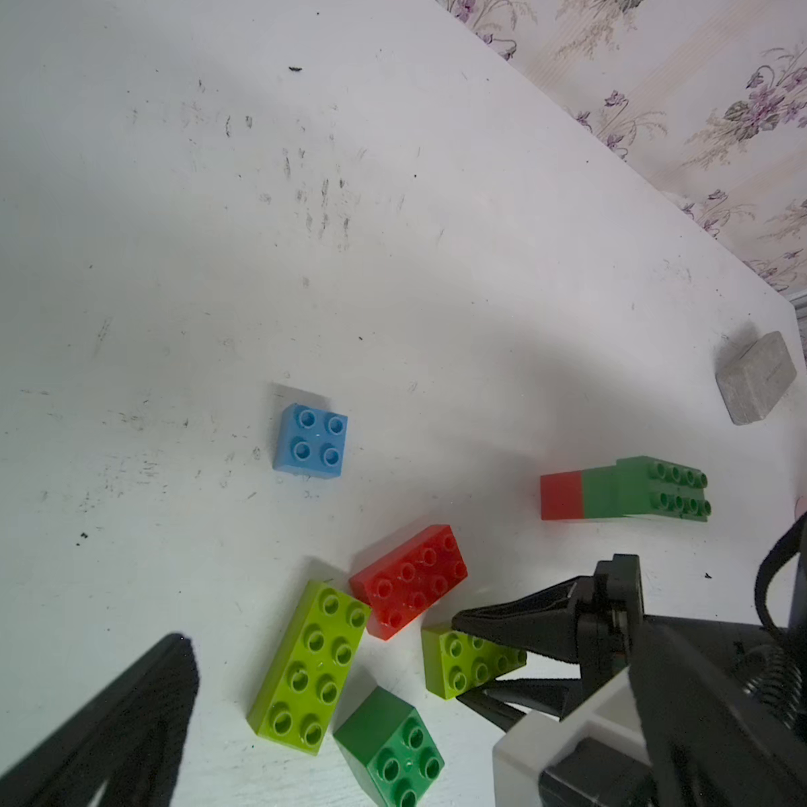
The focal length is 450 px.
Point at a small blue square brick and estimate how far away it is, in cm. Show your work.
Position in the image: (309, 452)
Edge pixels: (279, 435), (344, 447)
Apparent size = sqrt((344 - 279)^2 + (447 - 435)^2) = 66 px
Actual size ≈ 3.5 cm
Distance = focal length * actual size / apparent size = 450 * 3.5 / 66 = 23.9 cm
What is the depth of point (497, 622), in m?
0.25
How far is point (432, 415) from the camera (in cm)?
30.8
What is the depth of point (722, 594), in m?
0.46
